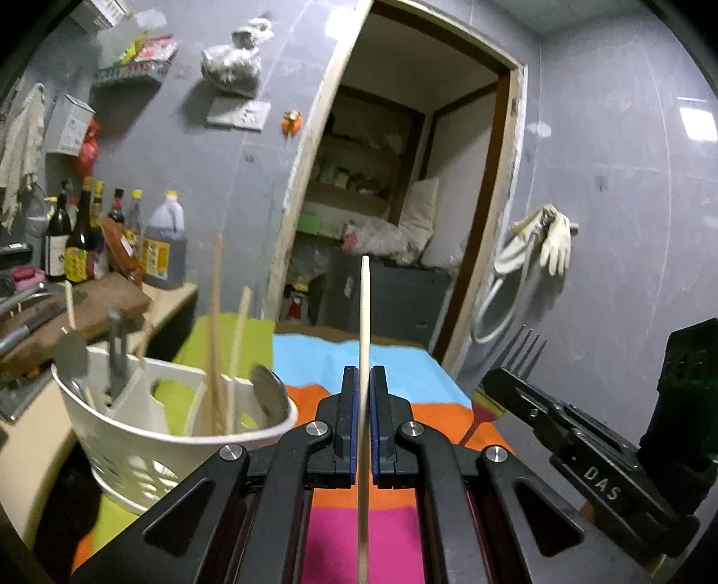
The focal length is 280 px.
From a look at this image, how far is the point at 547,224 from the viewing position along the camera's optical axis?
0.75 meters

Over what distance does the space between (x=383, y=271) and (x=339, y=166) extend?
1.15 meters

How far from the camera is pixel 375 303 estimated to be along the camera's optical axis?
1268 millimetres

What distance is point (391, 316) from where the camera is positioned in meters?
1.32

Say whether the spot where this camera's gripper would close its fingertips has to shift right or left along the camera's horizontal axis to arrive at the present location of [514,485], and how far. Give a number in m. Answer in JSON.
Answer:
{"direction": "right", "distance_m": 0.041}

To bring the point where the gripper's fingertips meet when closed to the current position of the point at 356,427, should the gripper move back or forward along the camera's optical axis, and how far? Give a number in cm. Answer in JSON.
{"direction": "back", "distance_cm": 4.8}

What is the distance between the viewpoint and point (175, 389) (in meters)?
0.28

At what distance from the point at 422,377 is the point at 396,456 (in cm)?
44.9

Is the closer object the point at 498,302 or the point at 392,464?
the point at 392,464

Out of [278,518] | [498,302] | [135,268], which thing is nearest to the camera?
[278,518]

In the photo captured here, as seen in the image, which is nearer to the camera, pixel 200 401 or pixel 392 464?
pixel 392 464

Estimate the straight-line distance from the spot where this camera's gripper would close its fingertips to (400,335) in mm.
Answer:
1269

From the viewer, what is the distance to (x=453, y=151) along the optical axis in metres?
1.49

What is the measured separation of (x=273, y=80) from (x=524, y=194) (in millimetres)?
970

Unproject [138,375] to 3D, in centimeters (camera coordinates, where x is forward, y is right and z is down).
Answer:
(15.4, -16.9, 5.5)

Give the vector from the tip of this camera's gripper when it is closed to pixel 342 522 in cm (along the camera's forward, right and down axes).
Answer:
(6.4, -1.6, 16.6)

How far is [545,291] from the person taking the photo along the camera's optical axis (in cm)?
79.5

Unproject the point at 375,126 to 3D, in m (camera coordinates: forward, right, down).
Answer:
(1.855, 0.117, -1.399)

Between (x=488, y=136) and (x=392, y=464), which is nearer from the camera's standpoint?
(x=392, y=464)

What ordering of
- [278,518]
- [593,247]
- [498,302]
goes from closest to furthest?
[278,518] < [593,247] < [498,302]

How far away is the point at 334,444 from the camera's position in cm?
7.4

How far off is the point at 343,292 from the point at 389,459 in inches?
51.33

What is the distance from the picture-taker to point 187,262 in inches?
26.32

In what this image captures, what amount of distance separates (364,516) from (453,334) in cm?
102.4

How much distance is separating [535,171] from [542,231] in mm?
324

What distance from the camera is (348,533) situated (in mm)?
182

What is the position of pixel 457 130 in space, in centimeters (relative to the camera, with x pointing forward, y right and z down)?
(145.7, 63.1, -112.6)
